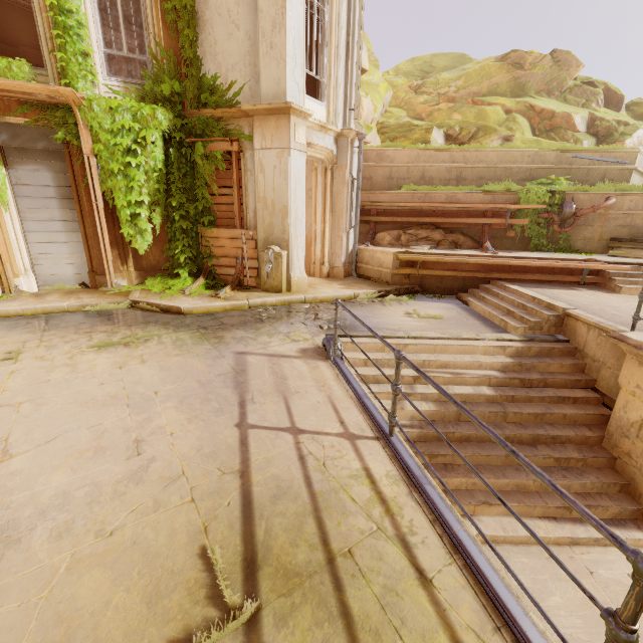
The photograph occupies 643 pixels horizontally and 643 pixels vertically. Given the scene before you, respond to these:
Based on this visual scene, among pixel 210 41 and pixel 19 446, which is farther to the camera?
pixel 210 41

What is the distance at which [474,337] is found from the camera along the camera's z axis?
6.50 m

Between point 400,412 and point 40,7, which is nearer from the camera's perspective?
point 400,412

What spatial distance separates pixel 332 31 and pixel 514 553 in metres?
12.2

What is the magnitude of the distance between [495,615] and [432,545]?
49cm

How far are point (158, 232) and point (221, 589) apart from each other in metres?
8.92

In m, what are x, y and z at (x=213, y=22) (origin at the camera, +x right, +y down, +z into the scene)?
(-2.61, -7.23, 7.78)

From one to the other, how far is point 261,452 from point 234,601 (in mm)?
1294

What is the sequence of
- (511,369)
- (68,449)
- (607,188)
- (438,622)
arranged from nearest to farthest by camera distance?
1. (438,622)
2. (68,449)
3. (511,369)
4. (607,188)

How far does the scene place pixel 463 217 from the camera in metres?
11.6

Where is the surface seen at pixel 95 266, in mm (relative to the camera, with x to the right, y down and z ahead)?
(-6150, -1493, 8766)

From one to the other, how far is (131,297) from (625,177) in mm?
16950

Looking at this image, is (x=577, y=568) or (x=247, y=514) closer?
(x=247, y=514)

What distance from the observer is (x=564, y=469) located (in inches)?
193

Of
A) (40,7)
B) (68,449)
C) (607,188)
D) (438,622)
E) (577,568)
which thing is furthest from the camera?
(607,188)

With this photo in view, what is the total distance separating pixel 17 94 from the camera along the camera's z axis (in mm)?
6887

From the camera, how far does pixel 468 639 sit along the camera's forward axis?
182 centimetres

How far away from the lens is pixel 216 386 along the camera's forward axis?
438cm

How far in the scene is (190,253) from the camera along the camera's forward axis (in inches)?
360

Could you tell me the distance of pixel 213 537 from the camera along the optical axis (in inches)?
92.6

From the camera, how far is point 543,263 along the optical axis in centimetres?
845

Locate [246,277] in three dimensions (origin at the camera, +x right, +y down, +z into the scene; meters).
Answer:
(-2.17, -1.27, 9.32)

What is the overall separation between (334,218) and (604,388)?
816 centimetres
